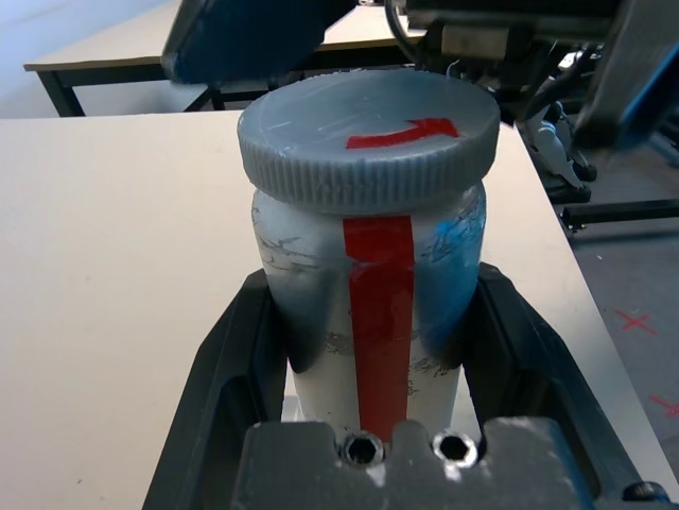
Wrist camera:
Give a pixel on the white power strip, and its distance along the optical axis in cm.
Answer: White power strip not visible.
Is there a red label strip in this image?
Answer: Yes.
